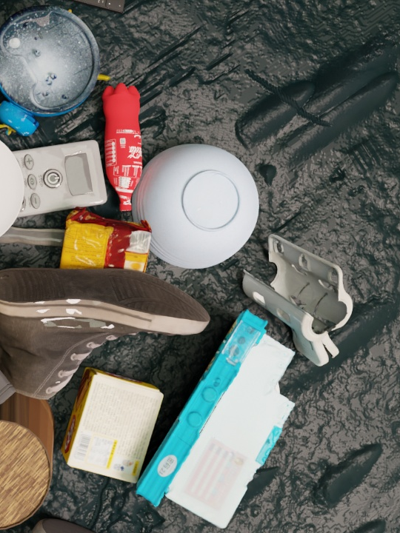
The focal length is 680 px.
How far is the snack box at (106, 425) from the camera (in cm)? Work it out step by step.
Endpoints: (125, 377), (96, 473)
Physical size ≈ 11.3 cm
Size in the image = √((125 - 96)² + (473 - 377)²) = 100 px
Depth = focal length × physical size / size in the image = 680 × 11.3 / 100 = 76.8 cm
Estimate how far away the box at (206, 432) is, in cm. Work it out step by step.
Endpoints: (265, 321), (153, 505)
Physical size ≈ 24.5 cm
Size in the image = √((265 - 153)² + (505 - 321)²) = 215 px
Depth = focal length × physical size / size in the image = 680 × 24.5 / 215 = 77.5 cm
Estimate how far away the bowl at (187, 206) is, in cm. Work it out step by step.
Endpoints: (131, 205), (259, 205)
Physical size ≈ 14.5 cm
Size in the image = 259 - 131 = 128 px
Depth = focal length × physical size / size in the image = 680 × 14.5 / 128 = 77.0 cm
